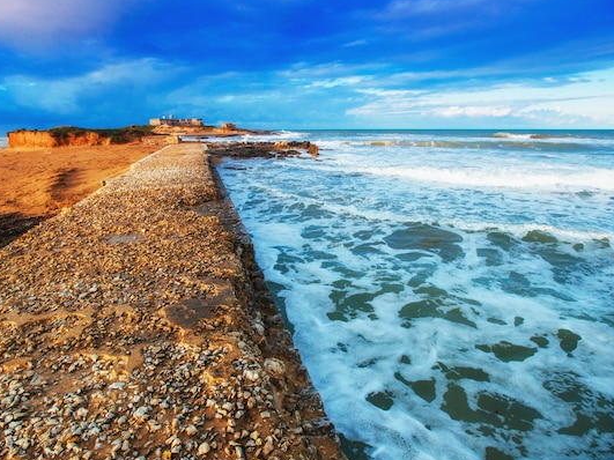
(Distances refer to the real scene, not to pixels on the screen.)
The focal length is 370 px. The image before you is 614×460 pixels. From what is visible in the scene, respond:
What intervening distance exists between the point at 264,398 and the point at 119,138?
4217cm

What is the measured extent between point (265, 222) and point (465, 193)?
7622mm

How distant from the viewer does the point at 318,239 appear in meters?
8.10

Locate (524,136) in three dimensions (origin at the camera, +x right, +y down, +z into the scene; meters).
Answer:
(30.17, -12.97, 52.27)

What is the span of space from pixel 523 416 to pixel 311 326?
92.3 inches

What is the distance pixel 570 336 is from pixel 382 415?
277 cm

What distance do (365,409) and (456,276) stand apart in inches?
138

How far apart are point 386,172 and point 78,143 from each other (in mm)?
33212

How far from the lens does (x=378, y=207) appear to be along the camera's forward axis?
35.7 ft

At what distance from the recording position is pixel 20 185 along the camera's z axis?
12486 millimetres

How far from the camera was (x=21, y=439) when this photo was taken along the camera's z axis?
6.42ft

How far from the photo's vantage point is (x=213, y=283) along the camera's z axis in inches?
150

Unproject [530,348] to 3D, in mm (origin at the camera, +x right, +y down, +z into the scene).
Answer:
(2539, 1351, 4311)

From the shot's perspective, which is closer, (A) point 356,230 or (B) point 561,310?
(B) point 561,310

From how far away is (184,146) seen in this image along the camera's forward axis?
29522 millimetres

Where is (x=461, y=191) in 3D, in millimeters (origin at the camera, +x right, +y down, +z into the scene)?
(5648, -1421, 13665)

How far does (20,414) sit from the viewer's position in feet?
6.99

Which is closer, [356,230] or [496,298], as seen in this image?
[496,298]

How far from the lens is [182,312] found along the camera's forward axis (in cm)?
325

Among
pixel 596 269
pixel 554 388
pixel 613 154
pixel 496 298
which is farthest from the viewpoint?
pixel 613 154

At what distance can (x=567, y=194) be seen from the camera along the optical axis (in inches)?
513

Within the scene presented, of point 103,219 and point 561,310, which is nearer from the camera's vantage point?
point 561,310

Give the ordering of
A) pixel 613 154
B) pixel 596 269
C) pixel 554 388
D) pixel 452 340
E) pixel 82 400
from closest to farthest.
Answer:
pixel 82 400, pixel 554 388, pixel 452 340, pixel 596 269, pixel 613 154
